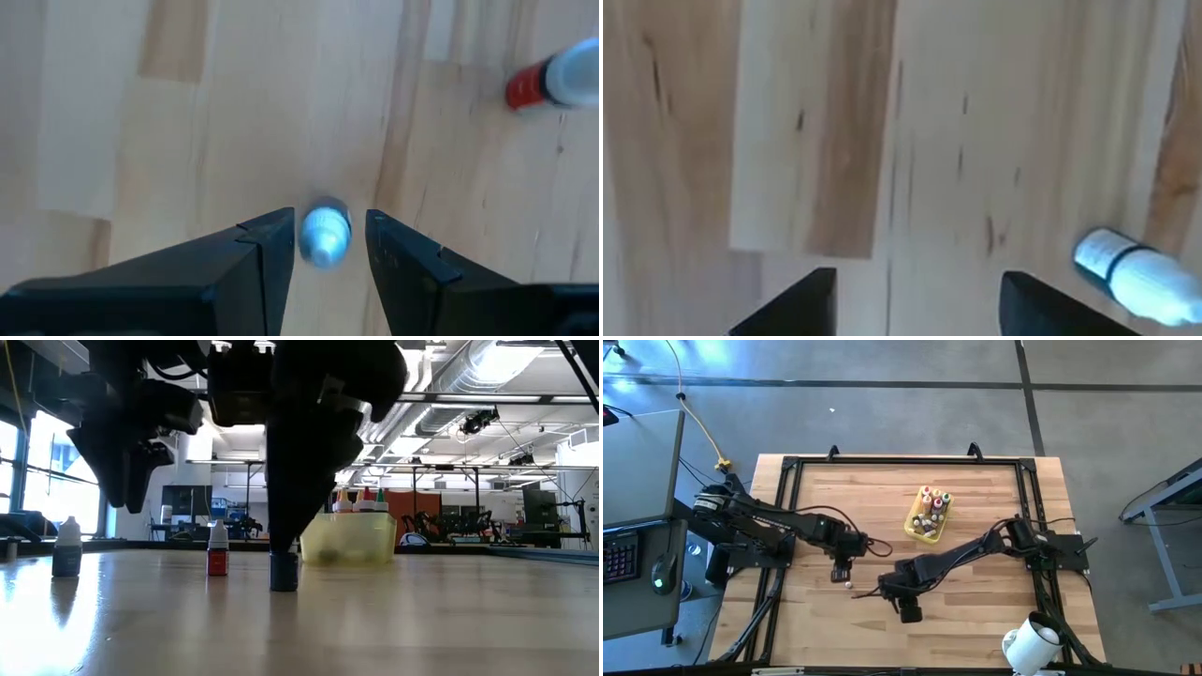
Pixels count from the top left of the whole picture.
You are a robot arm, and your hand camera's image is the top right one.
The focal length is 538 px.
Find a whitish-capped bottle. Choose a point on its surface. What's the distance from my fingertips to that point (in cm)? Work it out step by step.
Where the fingertips would meet: at (929, 300), depth: about 11.0 cm
Whitish-capped bottle: at (1141, 279), depth: about 14.3 cm
Ahead = object depth - fingertip depth = 14.3 - 11.0 = 3.3 cm
Right of the fingertips: about 6.0 cm
Down from the fingertips: about 0.0 cm
Straight-line distance = sqrt(ahead^2 + right^2 + down^2) = sqrt(3.3^2 + 6.0^2 + 0.0^2) = 6.8 cm
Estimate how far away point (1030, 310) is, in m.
0.090
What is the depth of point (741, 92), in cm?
15.8
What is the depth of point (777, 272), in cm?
16.9
